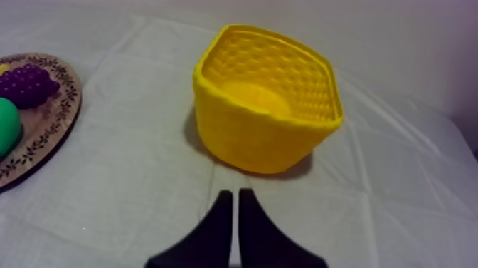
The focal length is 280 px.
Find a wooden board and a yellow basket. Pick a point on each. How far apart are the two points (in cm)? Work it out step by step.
Wooden board: at (47, 120), depth ≈ 29.7 cm
Yellow basket: at (279, 125), depth ≈ 27.4 cm
Difference across the image ≈ 29.8 cm
Depth difference = 29.7 - 27.4 = 2.3 cm
Straight-line distance = sqrt(difference across the image^2 + depth difference^2) = sqrt(29.8^2 + 2.3^2) = 29.9 cm
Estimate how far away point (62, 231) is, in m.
0.22
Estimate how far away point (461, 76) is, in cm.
62.0
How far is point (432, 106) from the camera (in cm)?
68.8
